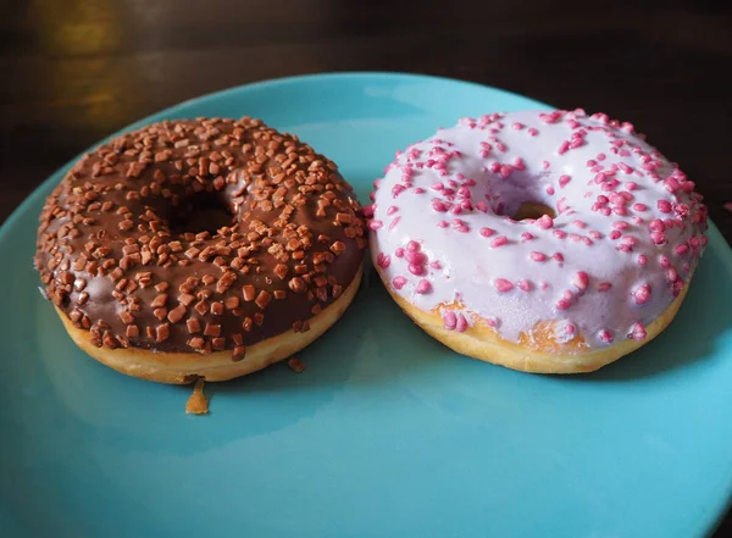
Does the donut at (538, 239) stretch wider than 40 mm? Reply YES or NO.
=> YES
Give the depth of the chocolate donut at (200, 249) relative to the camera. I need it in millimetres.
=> 269 mm
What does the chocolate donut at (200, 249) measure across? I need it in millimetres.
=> 89 mm
